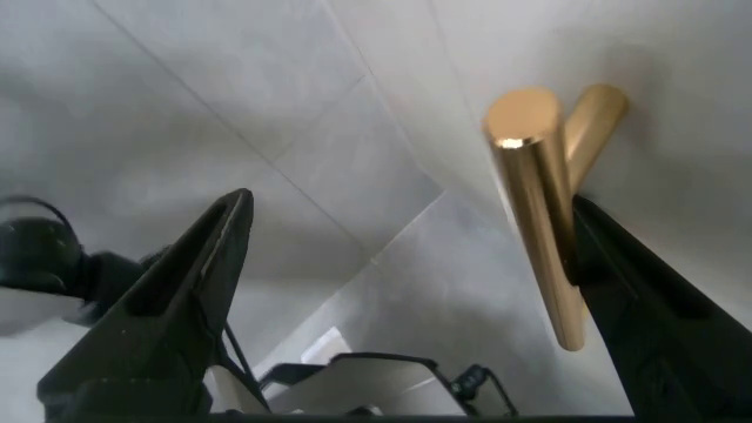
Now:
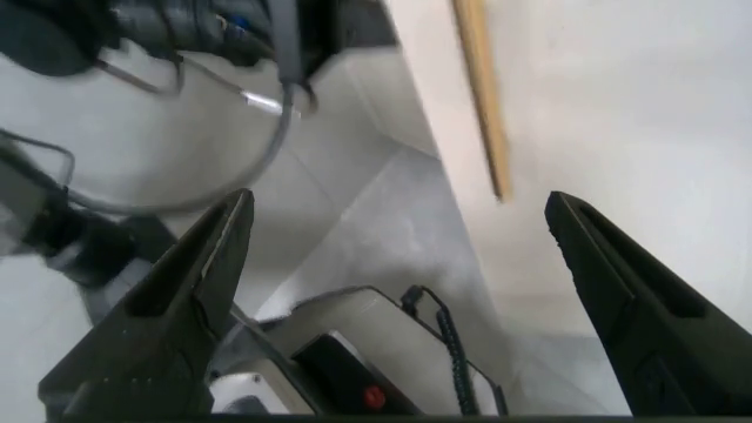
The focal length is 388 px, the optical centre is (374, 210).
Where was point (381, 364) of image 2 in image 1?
out of view
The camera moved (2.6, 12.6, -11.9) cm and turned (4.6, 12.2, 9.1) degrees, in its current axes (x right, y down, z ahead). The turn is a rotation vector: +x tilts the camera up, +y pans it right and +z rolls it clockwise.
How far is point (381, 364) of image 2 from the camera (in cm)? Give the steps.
Match in image 1: out of view, so can't triangulate
Depth: about 57.7 cm
